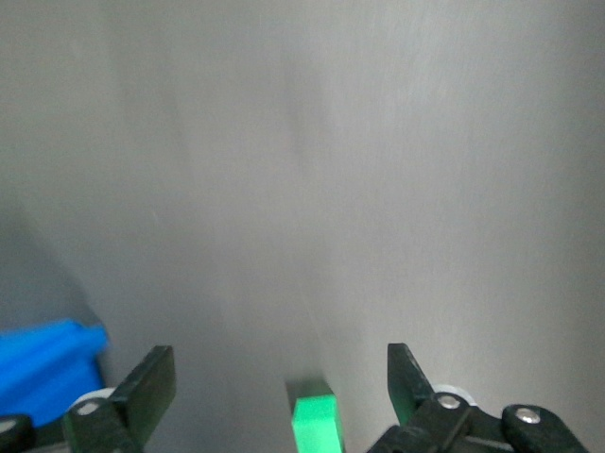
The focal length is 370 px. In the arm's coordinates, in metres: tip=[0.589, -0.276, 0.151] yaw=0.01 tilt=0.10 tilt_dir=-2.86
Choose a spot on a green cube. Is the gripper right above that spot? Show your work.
Green cube: at (315, 424)
Where the gripper would land: (311, 282)
Error right in the picture ≈ 0.004 m
Error up in the picture ≈ -0.106 m
Picture right, in the arm's axes = (cos(yaw), sin(yaw)) = (cos(0.01), sin(0.01)) = (1.000, 0.010)
Picture up, in the arm's axes = (-sin(yaw), cos(yaw)) = (-0.010, 1.000)
Move = error right · picture right + error up · picture up = 0.004 · (1.000, 0.010) + (-0.106) · (-0.010, 1.000) = (0.005, -0.106) m
Target = tip + move = (0.589, -0.276) + (0.005, -0.106) = (0.594, -0.382) m
Distance to move = √(0.005² + (-0.106)²) = 0.106 m
Lined up (within 0.02 m)? 0.106 ≥ 0.02, so no
